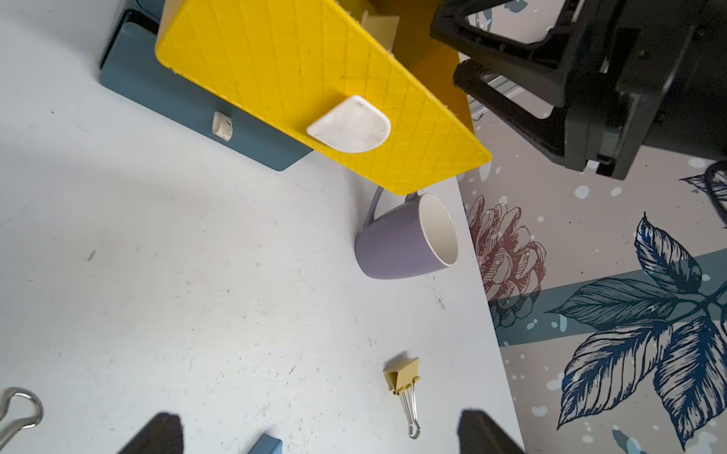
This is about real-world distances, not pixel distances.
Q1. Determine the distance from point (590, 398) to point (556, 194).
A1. 35.1 cm.

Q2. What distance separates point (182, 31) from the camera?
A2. 13.3 cm.

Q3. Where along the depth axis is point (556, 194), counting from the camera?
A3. 76.9 cm.

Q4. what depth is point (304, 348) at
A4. 35.0 cm.

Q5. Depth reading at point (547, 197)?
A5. 77.9 cm.

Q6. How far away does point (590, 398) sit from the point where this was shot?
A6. 68.4 cm.

